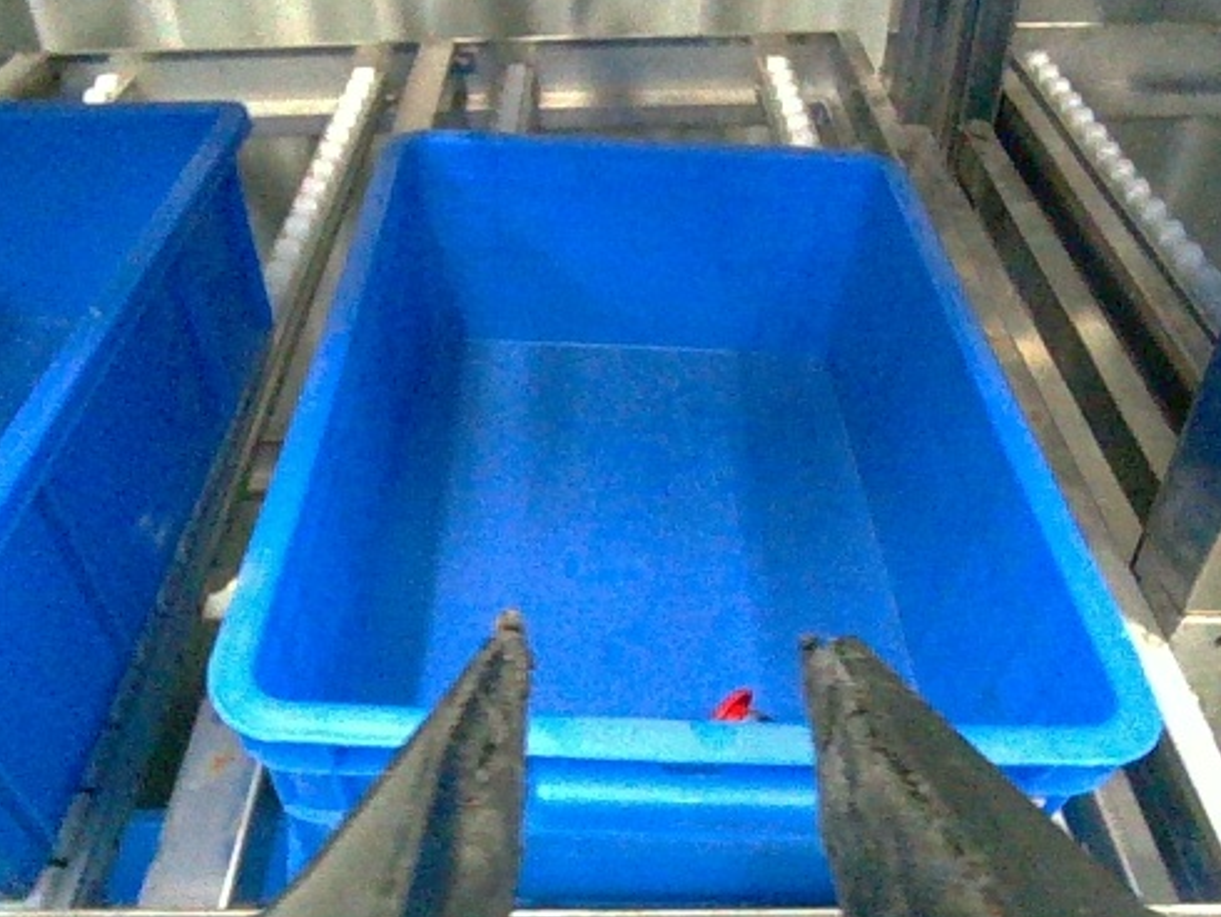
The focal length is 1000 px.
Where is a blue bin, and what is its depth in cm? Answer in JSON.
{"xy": [674, 404], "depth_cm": 71.9}
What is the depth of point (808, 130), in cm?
102.7
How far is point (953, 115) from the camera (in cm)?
103.4
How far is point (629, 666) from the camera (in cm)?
54.0
